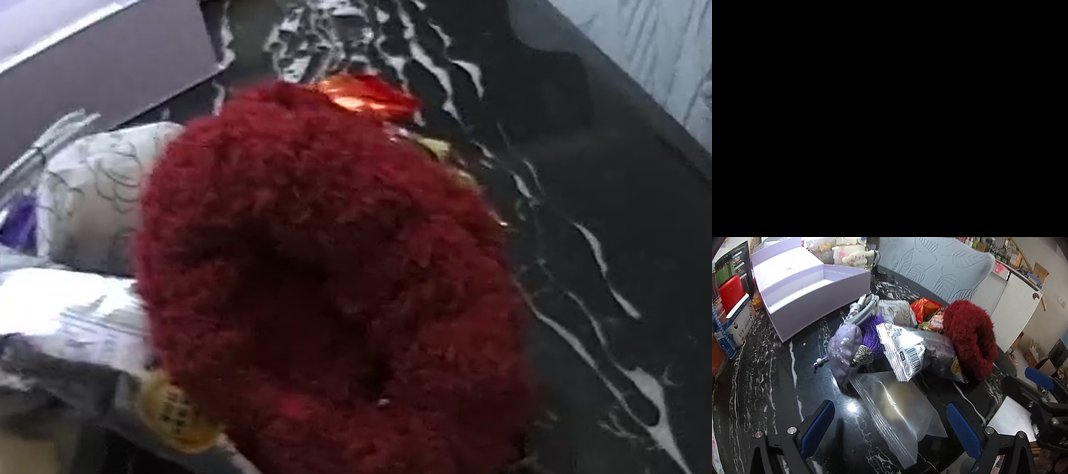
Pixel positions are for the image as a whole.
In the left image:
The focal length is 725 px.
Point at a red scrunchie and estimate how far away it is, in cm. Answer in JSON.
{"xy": [337, 306], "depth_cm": 15.7}
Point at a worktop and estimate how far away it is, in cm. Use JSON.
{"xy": [690, 329], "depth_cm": 20.2}
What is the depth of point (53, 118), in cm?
32.0
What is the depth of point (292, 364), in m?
0.158
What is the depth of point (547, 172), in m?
0.265
